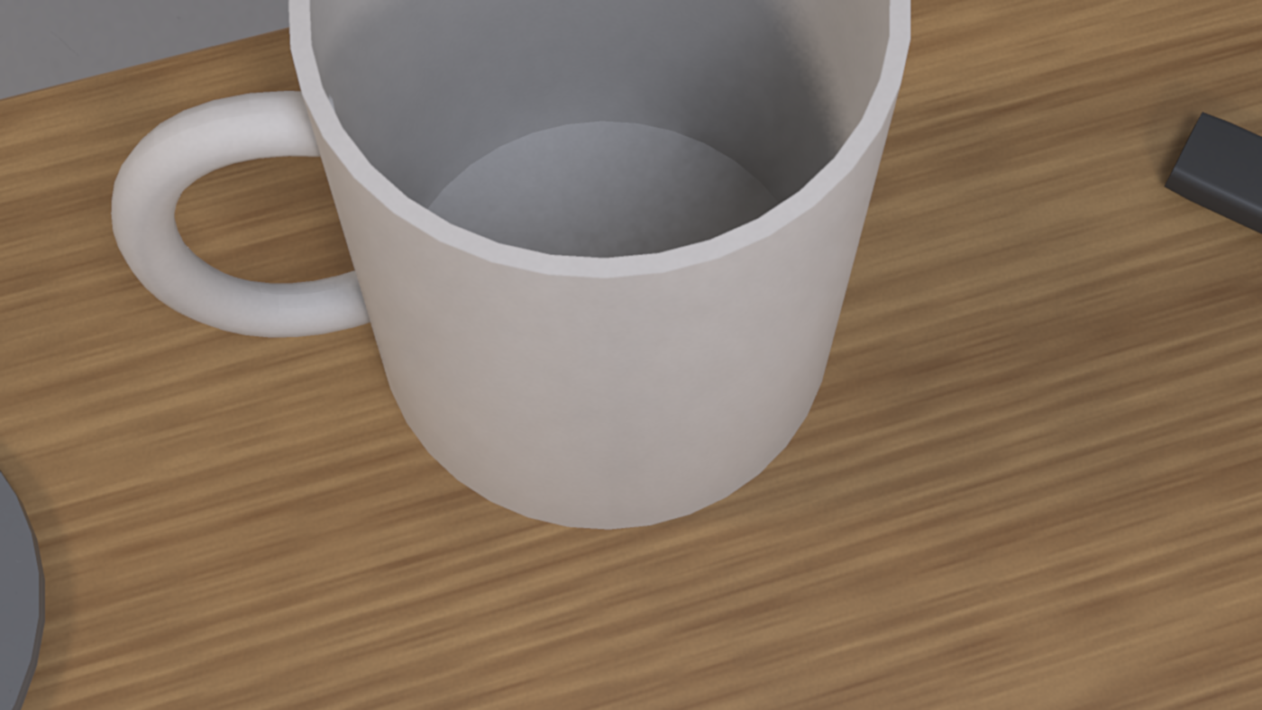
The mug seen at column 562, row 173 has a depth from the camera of 0.377 metres.
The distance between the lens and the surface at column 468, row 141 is 0.369 metres.
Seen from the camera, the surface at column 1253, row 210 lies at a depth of 0.370 metres.
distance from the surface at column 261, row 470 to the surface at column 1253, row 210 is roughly 0.204 metres
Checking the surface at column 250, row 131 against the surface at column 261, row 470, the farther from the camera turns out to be the surface at column 261, row 470.
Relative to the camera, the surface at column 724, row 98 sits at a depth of 0.360 metres.
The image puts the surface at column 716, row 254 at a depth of 0.251 metres.
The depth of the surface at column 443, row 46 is 0.334 metres.
